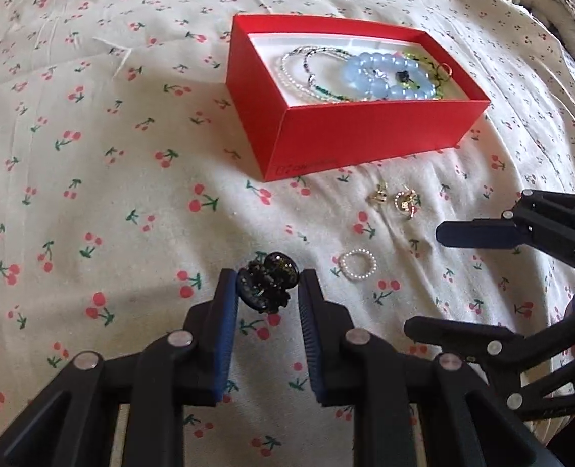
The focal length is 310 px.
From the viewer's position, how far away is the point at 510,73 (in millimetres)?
331

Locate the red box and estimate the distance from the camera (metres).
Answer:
[360,126], 0.158 metres

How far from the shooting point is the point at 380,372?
0.224ft

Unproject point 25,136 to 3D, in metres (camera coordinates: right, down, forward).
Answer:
(-0.173, -0.059, 0.144)

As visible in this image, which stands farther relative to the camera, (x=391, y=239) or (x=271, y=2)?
(x=271, y=2)

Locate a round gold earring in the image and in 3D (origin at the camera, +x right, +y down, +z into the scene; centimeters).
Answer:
[404, 202], at (7.7, -1.9, 19.4)

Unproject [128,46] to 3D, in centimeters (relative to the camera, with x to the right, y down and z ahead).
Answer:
(-12.3, -14.3, 18.6)

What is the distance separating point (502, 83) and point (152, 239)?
44.4cm

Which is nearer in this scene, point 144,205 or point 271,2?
point 144,205

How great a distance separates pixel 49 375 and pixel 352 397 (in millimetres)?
136

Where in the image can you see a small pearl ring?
(356, 264)

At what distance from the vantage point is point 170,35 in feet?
0.651

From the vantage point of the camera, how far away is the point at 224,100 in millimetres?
190

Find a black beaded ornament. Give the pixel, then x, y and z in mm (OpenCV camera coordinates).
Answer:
[267,281], at (-8, 19, 120)

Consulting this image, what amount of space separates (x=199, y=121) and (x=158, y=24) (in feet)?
0.400

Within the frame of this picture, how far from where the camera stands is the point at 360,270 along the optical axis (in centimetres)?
16.9

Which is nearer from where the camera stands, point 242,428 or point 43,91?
point 242,428

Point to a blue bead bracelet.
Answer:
(385, 78)

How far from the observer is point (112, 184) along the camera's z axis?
146 millimetres

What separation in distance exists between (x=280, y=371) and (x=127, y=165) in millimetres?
132

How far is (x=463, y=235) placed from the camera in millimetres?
170

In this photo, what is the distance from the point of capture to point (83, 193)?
141 millimetres
